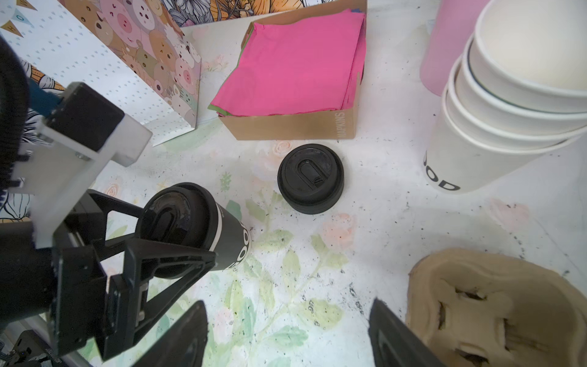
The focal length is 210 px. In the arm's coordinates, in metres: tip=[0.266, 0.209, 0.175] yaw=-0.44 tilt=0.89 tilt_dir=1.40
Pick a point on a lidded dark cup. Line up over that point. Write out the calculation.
Lidded dark cup: pixel (234, 241)
Where the gripper would land: (333, 291)
Offset right in the picture ≈ -0.100 m
Offset up in the picture ≈ 0.049 m
Picture right, in the arm's axes = (cos(yaw), sin(yaw)) = (cos(-0.44), sin(-0.44)) = (0.905, -0.426)
Picture up, in the arm's axes = (-sin(yaw), cos(yaw)) = (0.426, 0.905)
Move = offset right * picture right + offset up * picture up = -0.100 * (0.905, -0.426) + 0.049 * (0.426, 0.905) = (-0.070, 0.087) m
Target = tip + move = (0.266, 0.209) + (-0.070, 0.087) = (0.196, 0.296) m
Distance to move = sqrt((-0.070)^2 + 0.087^2) = 0.112 m
Lined up already (within 0.02 m)? 0.112 >= 0.02, so no
